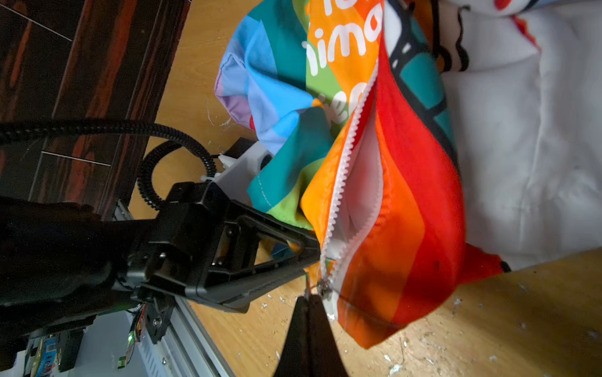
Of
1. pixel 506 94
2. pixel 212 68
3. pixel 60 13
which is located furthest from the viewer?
pixel 60 13

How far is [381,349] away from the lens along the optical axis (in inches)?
6.19

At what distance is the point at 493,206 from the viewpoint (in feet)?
0.30

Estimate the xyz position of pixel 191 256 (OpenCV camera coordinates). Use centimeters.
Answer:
(-7.8, 4.4, 14.2)

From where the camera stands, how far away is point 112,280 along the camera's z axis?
166 millimetres

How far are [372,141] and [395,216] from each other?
4.1 cm

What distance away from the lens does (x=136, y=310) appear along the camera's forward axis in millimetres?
385

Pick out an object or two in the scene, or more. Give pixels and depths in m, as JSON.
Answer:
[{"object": "white zipper", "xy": [345, 170], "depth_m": 0.113}]

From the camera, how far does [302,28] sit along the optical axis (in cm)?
19.1

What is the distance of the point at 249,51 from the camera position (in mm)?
186

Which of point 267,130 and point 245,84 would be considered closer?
point 267,130

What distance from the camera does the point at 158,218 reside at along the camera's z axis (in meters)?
0.14

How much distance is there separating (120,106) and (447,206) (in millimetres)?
709

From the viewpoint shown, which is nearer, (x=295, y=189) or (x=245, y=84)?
(x=295, y=189)

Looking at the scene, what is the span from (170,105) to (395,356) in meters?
0.57

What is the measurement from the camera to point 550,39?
0.09 metres

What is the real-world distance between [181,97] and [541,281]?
1.871 ft

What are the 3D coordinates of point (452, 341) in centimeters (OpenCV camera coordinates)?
(9.3, 9.3, 13.5)
